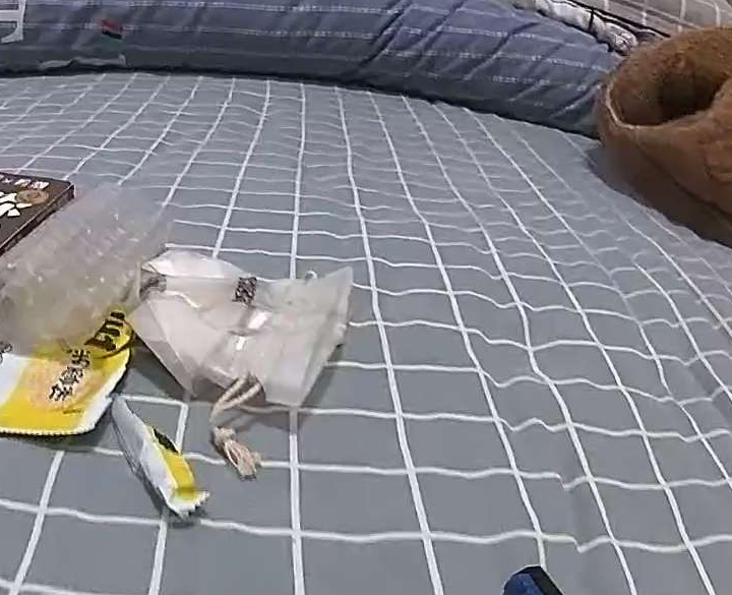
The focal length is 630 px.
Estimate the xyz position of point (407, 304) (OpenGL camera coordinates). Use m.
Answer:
(0.025, -0.004, -0.375)

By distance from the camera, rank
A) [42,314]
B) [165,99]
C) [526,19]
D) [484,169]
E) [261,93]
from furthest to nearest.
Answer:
[526,19] > [261,93] > [165,99] > [484,169] > [42,314]

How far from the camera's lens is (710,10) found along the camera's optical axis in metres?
0.923

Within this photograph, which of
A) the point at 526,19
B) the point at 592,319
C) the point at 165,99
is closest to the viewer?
the point at 592,319

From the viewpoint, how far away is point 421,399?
303mm

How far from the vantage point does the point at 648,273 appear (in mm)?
496

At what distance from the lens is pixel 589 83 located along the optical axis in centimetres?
91.0

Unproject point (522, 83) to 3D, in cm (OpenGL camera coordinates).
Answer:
(24.5, 32.9, -90.4)

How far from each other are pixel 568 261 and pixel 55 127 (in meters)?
0.543

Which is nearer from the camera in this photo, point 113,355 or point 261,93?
point 113,355

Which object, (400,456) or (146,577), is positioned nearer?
(146,577)

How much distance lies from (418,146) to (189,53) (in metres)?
0.394

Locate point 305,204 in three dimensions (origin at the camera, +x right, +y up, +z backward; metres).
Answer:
(-0.046, 0.074, -0.493)

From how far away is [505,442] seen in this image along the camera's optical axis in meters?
0.284

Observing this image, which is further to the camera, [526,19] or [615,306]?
[526,19]

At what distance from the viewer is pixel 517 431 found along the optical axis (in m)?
0.294

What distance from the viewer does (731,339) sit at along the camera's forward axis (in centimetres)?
42.5

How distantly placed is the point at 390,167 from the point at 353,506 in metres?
0.449

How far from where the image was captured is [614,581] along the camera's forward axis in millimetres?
225

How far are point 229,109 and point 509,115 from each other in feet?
1.445

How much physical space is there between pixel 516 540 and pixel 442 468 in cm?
4.7

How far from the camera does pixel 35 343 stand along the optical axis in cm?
26.7
